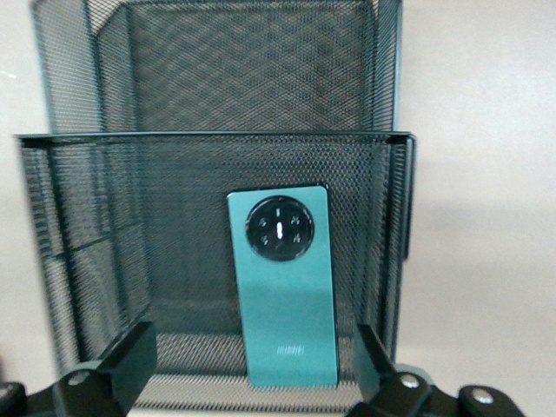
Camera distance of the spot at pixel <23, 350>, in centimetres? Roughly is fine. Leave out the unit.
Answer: 42
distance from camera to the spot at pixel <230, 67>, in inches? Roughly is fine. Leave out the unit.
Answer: 14
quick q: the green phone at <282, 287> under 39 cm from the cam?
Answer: yes
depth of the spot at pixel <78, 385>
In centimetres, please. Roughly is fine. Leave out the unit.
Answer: 10
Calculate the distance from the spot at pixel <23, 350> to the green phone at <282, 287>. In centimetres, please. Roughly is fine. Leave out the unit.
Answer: 39
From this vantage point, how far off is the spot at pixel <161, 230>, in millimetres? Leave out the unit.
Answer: 378
